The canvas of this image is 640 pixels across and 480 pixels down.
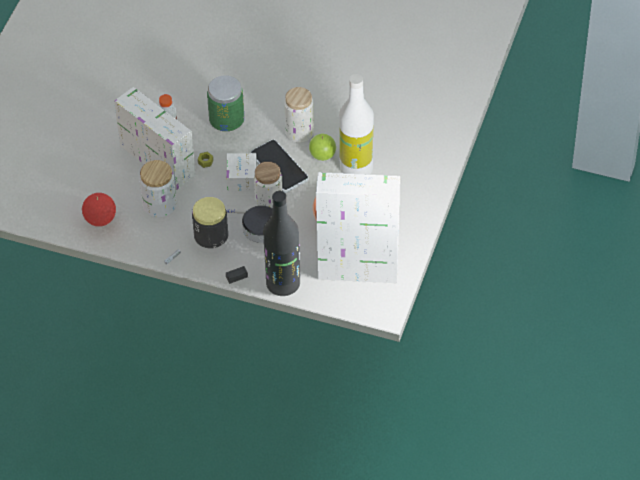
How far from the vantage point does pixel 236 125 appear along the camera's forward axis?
508.4 centimetres

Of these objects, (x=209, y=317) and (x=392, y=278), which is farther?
(x=209, y=317)

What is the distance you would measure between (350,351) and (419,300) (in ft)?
0.820

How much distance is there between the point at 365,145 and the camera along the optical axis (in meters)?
4.914

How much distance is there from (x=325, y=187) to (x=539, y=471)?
1.316 meters

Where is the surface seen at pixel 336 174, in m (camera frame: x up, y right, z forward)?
(0.138, 0.035, 4.618)

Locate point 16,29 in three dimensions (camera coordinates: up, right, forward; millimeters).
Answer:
(509, -734, 5307)

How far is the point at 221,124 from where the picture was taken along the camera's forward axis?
507.1 cm

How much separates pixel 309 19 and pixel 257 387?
1.024 meters

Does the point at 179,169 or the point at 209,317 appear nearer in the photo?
the point at 179,169

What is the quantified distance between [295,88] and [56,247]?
65.2cm

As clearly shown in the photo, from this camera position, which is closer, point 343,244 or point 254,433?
point 343,244

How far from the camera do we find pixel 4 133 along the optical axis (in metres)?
5.103

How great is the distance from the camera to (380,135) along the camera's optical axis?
16.676ft

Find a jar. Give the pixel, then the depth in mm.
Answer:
(225, 103), 5019 mm

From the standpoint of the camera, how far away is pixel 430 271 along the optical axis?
596.7 cm

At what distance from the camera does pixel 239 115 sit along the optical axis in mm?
5067

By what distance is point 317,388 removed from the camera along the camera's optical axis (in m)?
5.736
